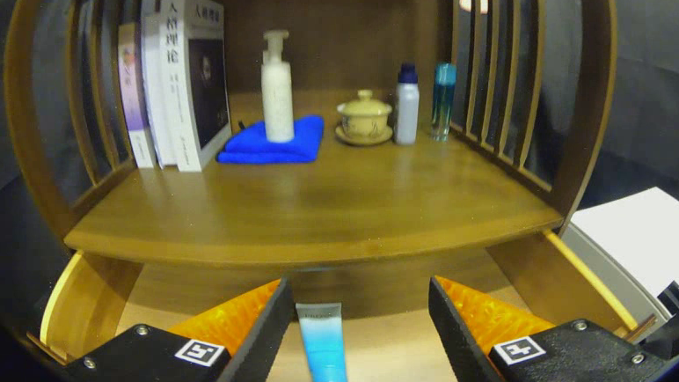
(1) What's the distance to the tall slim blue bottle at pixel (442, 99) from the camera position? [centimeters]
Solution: 41.5 centimetres
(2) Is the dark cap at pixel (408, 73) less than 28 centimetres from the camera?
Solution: No
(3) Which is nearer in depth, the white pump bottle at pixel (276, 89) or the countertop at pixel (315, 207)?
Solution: The countertop
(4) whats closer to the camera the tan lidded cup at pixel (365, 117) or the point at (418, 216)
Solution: The point at (418, 216)
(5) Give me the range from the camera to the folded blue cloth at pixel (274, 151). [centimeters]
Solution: 37.5 centimetres
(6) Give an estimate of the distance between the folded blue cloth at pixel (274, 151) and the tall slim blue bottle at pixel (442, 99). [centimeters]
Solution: 27.5 centimetres
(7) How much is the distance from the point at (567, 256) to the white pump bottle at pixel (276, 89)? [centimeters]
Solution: 42.1 centimetres
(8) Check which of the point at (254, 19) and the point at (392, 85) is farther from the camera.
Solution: The point at (392, 85)
